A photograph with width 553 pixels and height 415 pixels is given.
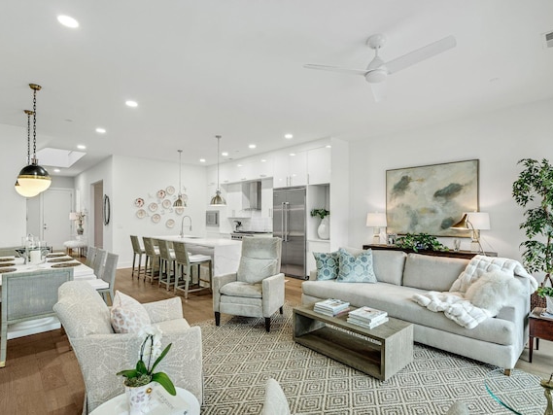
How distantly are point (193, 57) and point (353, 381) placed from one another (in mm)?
3214

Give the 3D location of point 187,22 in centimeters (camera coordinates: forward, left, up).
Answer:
(238, 71, 146)

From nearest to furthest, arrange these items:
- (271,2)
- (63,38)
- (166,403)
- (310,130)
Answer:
(166,403), (271,2), (63,38), (310,130)

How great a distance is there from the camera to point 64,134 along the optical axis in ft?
18.4

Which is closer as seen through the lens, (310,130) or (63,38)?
(63,38)

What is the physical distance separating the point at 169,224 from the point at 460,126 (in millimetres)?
7238

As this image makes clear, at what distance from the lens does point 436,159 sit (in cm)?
508

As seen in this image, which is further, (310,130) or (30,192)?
(310,130)

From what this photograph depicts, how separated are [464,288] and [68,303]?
138 inches

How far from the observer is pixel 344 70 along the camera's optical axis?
8.10 ft

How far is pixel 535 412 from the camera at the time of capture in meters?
2.01

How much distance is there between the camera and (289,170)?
6.68 m

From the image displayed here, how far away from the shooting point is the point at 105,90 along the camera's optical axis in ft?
12.0

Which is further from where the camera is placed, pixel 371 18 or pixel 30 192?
pixel 30 192

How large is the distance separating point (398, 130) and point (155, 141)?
476 cm

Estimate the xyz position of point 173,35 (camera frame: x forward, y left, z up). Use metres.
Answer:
(2.54, 0.87, 1.45)

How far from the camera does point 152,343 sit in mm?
1417

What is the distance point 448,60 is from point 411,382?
298cm

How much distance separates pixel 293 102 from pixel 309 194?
8.41ft

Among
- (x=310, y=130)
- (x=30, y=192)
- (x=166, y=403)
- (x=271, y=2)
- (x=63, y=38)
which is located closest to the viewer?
(x=166, y=403)

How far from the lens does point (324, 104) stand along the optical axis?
4.13 metres

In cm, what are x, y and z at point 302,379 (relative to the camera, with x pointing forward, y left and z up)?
(245, -22, -141)

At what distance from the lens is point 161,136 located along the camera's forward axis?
5781mm
